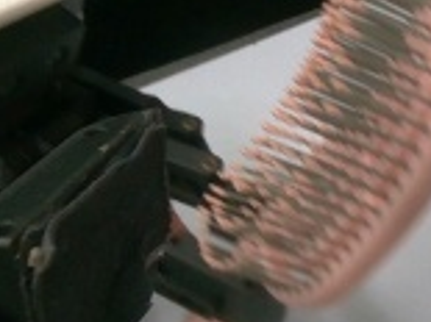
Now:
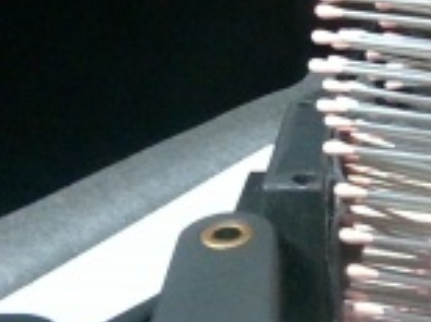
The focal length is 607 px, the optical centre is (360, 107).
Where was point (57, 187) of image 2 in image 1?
[222, 43]
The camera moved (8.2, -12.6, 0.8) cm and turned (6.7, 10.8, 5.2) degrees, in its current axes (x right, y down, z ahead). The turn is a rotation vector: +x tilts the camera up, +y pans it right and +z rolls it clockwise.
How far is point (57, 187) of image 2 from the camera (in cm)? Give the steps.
Match in image 1: (222, 43)
Lens distortion: small
Corrected for the turn = (222, 43) rotated by (-6.7, -10.8, -5.2) degrees = (93, 131)
Shift in y = 131 - 187 = -56 px
Pixels from centre = 131 - 107 = 24 px
Depth = (focal length × move down - pixels from centre × move ahead) / shift = (607 × (-12.6) - 24 × 0.8) / (-56) = (-7648.2 - 19.2) / (-56) = -7667.4 / (-56) = 136.9 cm
